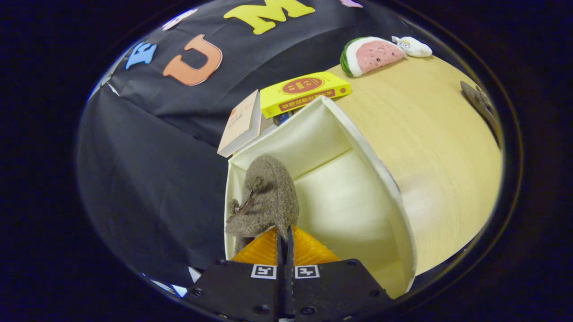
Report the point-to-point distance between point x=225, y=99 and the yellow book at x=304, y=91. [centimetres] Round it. The distance of point x=225, y=99 from the yellow book at x=304, y=91 is about 53 cm.
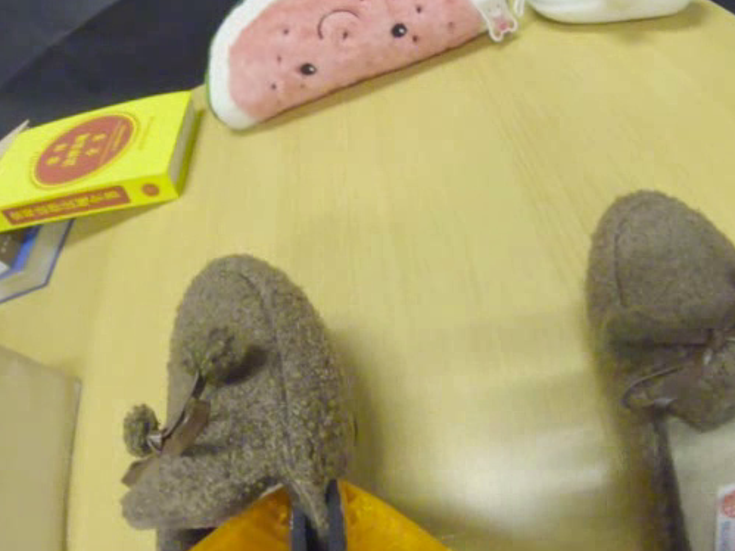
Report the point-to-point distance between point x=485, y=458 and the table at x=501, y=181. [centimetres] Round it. The distance of point x=485, y=458 from the table at x=501, y=181 is about 21 cm.
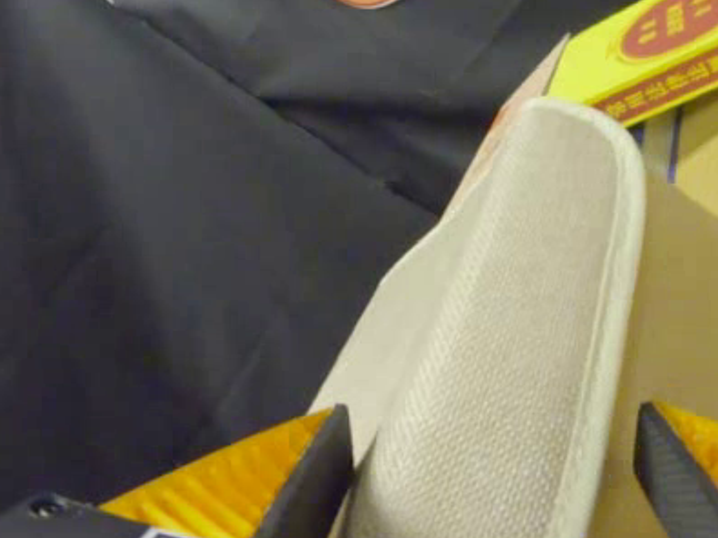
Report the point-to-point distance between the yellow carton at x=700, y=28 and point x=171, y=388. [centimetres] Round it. The distance of the yellow carton at x=700, y=28 from point x=171, y=388 is about 98 cm.
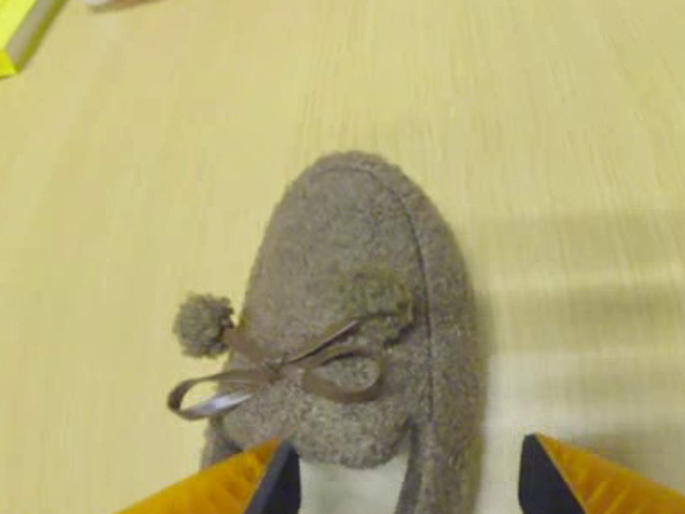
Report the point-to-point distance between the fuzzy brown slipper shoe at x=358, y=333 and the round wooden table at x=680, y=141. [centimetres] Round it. The distance of the fuzzy brown slipper shoe at x=358, y=333 from the round wooden table at x=680, y=141 is about 19 cm.
